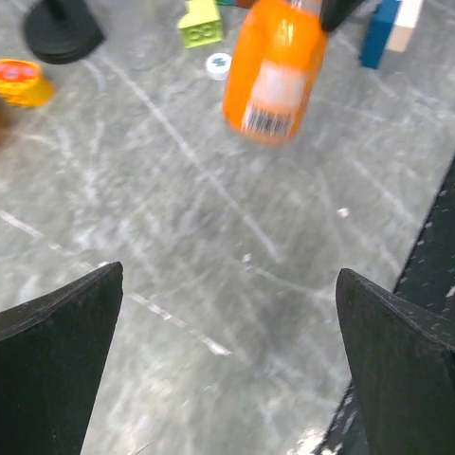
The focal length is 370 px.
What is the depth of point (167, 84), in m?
0.432
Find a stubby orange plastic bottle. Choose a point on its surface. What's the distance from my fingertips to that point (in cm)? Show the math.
Where the fingertips would meet: at (229, 274), depth ≈ 14.9 cm
Stubby orange plastic bottle: at (282, 42), depth ≈ 23.0 cm
Ahead = object depth − fingertip depth = 23.0 − 14.9 = 8.1 cm
Right of the fingertips ≈ 2.9 cm
Down from the fingertips ≈ -13.5 cm
Distance = √(ahead² + right² + down²) = √(8.1² + 2.9² + (-13.5)²) = 16.0 cm
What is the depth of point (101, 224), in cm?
38.1
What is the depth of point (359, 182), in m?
0.378
